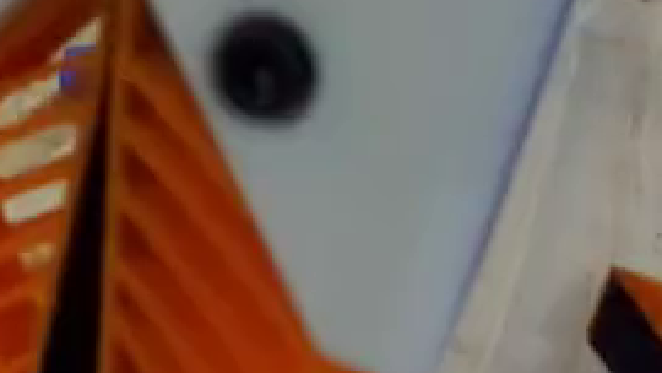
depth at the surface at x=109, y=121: 11.9 cm
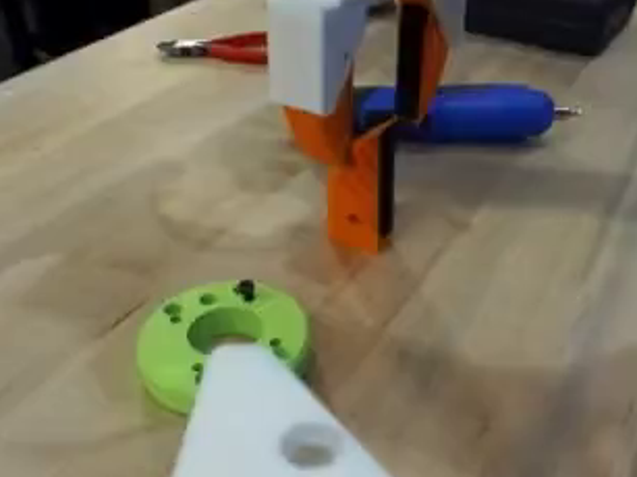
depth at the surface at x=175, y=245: 50.1 cm
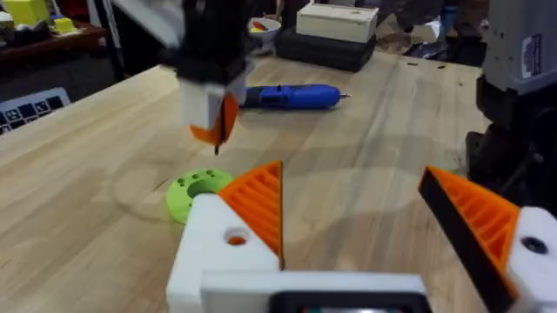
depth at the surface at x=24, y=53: 119.2 cm
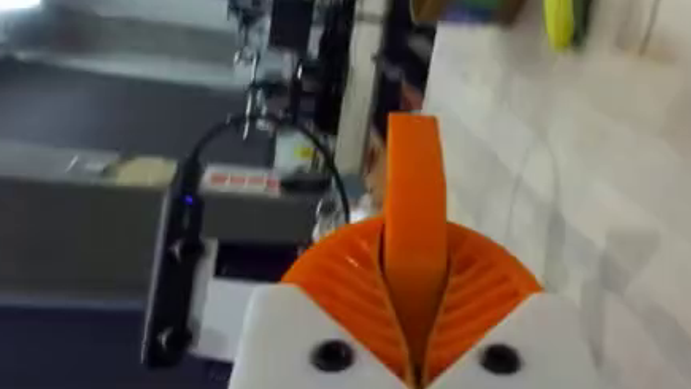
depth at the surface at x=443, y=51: 86.7 cm
